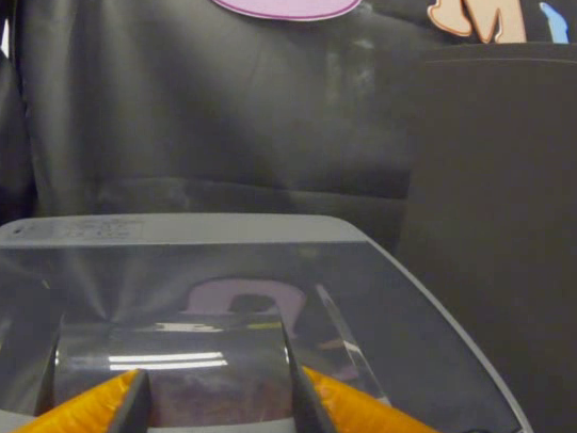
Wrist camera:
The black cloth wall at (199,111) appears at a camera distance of 40 centimeters.
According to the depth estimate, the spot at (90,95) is 35 centimeters from the camera.
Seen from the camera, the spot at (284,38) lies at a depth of 39 centimeters.
